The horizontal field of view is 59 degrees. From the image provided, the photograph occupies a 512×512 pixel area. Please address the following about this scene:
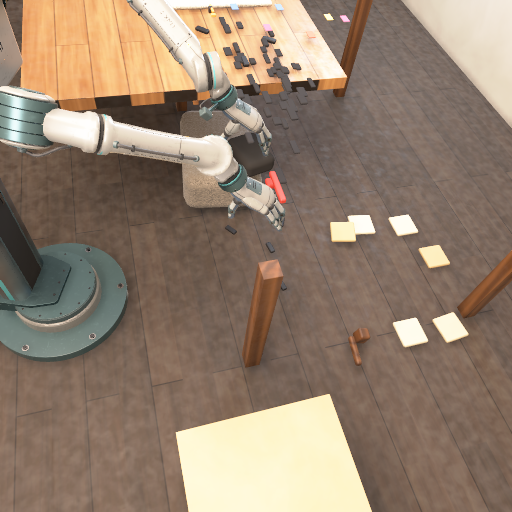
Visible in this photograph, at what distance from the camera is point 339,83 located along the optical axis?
1.792 m

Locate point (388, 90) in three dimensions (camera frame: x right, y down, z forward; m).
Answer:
(0.883, -1.103, 3.000)

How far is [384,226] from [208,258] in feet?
3.019

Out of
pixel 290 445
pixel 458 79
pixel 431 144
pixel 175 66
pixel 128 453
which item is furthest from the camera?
pixel 458 79

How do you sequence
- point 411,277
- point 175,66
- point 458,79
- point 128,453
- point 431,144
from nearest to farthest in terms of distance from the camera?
1. point 128,453
2. point 175,66
3. point 411,277
4. point 431,144
5. point 458,79

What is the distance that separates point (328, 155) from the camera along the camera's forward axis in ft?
8.449

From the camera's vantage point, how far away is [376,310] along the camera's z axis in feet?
6.615

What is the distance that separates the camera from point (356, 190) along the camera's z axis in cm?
243.6

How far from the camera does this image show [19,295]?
5.510 ft

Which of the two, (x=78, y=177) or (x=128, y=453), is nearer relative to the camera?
(x=128, y=453)

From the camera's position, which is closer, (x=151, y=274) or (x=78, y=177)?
(x=151, y=274)

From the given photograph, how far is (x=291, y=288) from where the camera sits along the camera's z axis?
6.691 ft

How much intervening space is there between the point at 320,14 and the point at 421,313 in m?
2.602

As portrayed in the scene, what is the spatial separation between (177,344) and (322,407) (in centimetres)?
74.9

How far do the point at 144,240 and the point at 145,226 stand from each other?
0.275ft

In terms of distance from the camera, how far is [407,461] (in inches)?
65.31

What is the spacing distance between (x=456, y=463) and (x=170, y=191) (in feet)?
5.691

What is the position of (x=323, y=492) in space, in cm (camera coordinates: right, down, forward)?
(17.5, 61.2, 116.4)

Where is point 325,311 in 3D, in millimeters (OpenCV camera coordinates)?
(307, 245, 1988)

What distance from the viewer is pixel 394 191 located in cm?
245.9

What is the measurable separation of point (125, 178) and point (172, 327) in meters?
0.893

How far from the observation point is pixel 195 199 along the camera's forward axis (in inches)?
84.95
